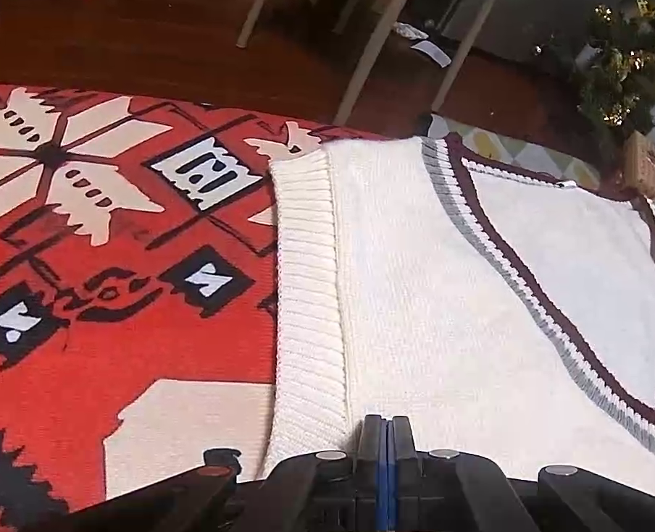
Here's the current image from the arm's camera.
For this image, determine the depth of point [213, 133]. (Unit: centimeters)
approx. 22.9 centimeters
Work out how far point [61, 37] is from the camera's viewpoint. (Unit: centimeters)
approx. 100.7 centimeters
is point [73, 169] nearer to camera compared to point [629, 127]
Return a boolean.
true
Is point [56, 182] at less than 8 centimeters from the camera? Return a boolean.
false
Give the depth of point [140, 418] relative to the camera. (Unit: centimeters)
approx. 14.8 centimeters
